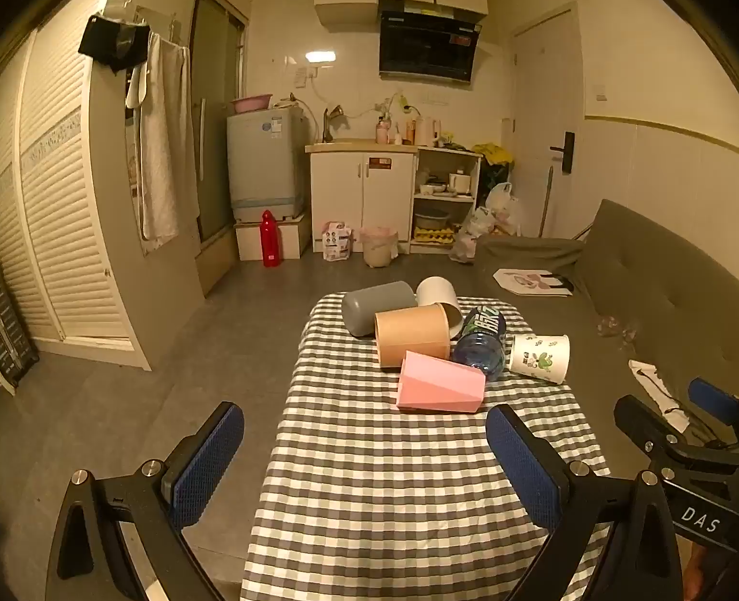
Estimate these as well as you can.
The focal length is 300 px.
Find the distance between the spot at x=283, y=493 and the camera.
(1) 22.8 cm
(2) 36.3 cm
(1) 22.8 cm
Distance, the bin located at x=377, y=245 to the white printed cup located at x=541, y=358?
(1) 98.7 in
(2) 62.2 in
(2) 62.2 in
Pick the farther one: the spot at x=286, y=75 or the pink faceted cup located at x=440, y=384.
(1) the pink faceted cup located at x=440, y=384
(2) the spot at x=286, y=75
(2) the spot at x=286, y=75
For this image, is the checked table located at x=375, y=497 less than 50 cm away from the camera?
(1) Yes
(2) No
(1) Yes
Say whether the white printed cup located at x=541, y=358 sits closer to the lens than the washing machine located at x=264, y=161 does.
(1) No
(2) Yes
(2) Yes
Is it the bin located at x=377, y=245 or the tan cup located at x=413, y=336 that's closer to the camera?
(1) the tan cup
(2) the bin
(1) the tan cup
